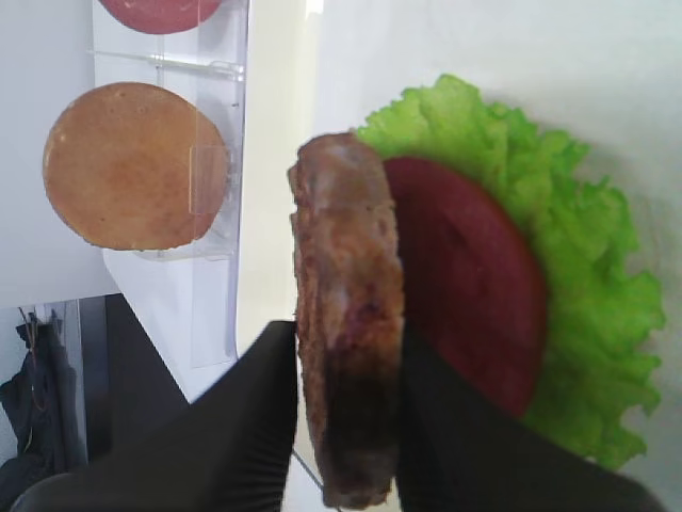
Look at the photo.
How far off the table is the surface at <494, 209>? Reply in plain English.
Measured up from the table, the surface at <494, 209> is at 2.7 cm.

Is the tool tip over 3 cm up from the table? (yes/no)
Yes

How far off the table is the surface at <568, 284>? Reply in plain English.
The surface at <568, 284> is 2.3 cm above the table.

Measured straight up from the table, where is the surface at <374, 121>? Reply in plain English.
Relative to the table, the height of the surface at <374, 121> is 2.4 cm.

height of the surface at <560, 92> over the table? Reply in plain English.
Measured up from the table, the surface at <560, 92> is at 0.0 cm.

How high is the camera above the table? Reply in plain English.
The camera is 12.6 cm above the table.

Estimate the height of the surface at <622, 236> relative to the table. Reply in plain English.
Measured up from the table, the surface at <622, 236> is at 2.2 cm.

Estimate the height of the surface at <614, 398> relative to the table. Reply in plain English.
Relative to the table, the height of the surface at <614, 398> is 2.2 cm.

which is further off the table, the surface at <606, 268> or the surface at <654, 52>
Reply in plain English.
The one that's higher is the surface at <606, 268>.

